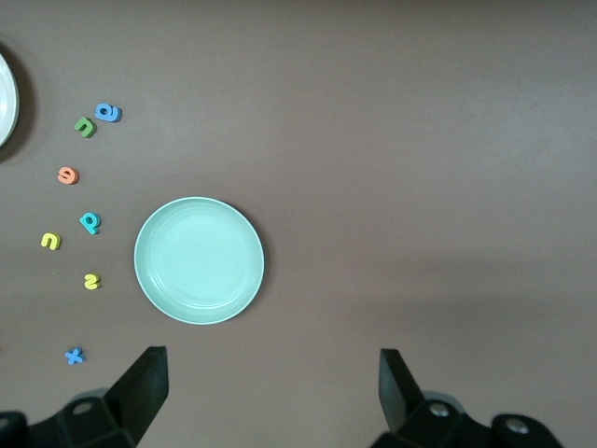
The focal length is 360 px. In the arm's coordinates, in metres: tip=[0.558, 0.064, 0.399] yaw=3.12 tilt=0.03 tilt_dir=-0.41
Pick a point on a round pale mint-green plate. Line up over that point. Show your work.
Round pale mint-green plate: at (200, 263)
Where the gripper would land: (299, 237)
Offset right in the image ≈ -0.157 m
Offset up in the image ≈ -0.041 m
Image right, in the arm's axes = (cos(yaw), sin(yaw)) = (cos(3.12), sin(3.12)) = (-1.000, 0.022)
Image up, in the arm's axes = (-sin(yaw), cos(yaw)) = (-0.022, -1.000)
Move = offset right * image right + offset up * image up = -0.157 * (-1.000, 0.022) + (-0.041) * (-0.022, -1.000) = (0.158, 0.038) m
New position = tip + move = (0.558, 0.064) + (0.158, 0.038) = (0.716, 0.102) m
Length of the move = sqrt(0.158^2 + 0.038^2) = 0.163 m
Lined up before moving (within 0.02 m)? 0.163 >= 0.02, so no
